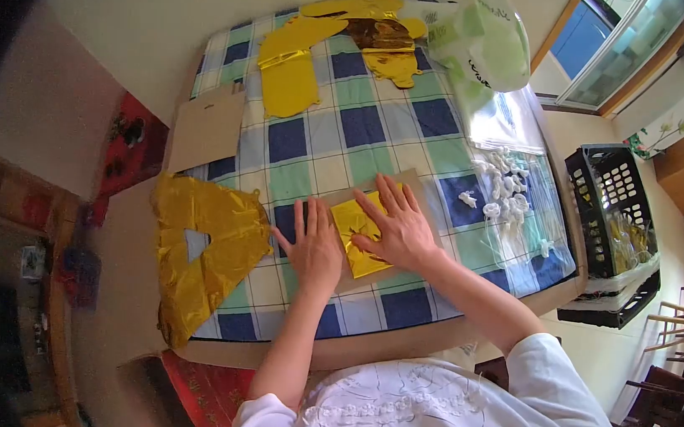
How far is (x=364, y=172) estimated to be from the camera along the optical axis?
442mm

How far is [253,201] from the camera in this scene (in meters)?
0.443

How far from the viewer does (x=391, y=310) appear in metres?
0.381

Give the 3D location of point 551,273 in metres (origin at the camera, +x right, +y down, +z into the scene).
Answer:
(0.401, 0.112, 0.362)

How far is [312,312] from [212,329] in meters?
0.213

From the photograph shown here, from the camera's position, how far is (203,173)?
477mm

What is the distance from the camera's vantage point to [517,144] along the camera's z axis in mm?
433

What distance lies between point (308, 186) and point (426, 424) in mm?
396

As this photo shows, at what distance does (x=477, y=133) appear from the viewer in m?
0.435

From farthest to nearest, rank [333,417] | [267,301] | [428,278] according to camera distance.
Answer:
[267,301] > [428,278] > [333,417]

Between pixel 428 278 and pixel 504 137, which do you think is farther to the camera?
pixel 504 137

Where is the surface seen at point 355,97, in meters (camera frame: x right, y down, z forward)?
(0.025, -0.234, 0.482)

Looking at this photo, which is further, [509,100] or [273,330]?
[509,100]

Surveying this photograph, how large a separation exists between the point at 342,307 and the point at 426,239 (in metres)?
0.169

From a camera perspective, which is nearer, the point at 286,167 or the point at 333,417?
the point at 333,417

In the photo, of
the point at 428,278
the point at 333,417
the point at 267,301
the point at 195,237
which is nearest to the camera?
the point at 333,417

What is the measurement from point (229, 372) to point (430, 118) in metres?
0.824

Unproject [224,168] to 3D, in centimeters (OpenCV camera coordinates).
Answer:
(-23.5, -9.2, 47.0)

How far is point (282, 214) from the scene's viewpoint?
0.433 metres

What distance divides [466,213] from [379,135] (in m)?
0.211

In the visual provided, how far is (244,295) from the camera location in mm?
406

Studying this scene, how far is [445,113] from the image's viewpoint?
1.507 ft

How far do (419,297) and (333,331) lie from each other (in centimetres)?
14.9
